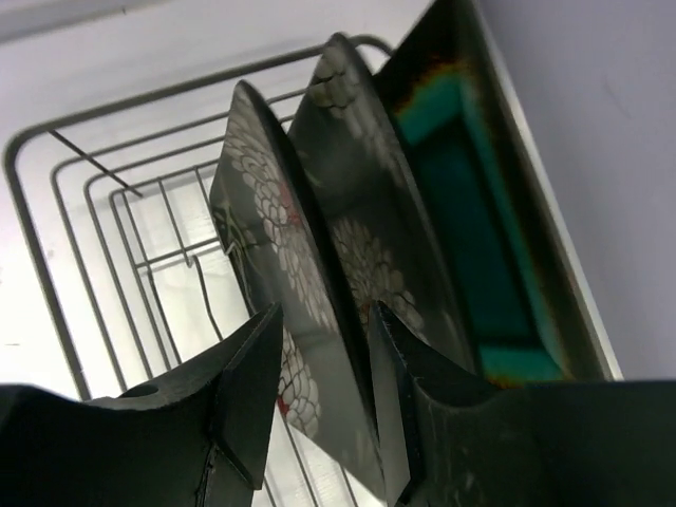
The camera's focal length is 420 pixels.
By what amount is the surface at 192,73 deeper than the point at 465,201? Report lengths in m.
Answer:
Roughly 0.163 meters.
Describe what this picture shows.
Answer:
A dark gripper reaches around one of two dark plates with pale floral patterns standing in a wire rack, with a teal item with a brownish rim beside them.
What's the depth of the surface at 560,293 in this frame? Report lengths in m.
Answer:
Maybe 0.169 meters.
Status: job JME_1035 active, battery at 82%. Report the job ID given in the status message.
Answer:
JME_1035
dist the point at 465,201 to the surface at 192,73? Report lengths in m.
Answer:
About 0.289 meters apart.
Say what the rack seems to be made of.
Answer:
Metal wire
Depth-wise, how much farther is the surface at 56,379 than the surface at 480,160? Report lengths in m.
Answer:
Just about 0.142 meters.
